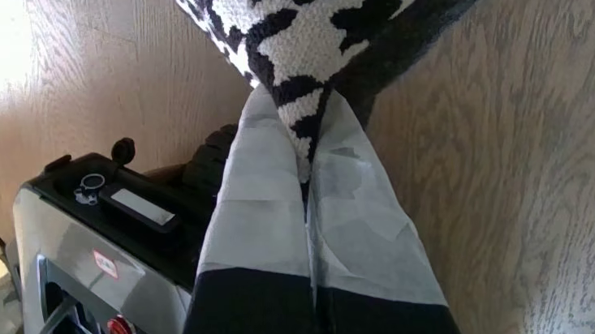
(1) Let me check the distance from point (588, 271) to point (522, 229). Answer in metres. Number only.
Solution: 0.063
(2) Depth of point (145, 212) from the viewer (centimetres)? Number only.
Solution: 47.0
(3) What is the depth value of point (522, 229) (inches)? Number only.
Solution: 20.5
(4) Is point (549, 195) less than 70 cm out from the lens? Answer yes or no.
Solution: Yes.
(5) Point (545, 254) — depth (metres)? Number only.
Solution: 0.520
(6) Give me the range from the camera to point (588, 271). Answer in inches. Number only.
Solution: 19.9
